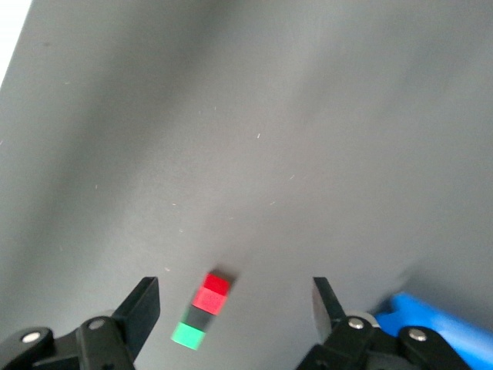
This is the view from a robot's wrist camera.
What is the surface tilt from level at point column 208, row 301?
2°

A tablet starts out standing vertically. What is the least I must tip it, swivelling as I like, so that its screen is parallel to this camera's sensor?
75°

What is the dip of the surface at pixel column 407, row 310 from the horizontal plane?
76°

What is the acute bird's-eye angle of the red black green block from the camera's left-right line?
62°

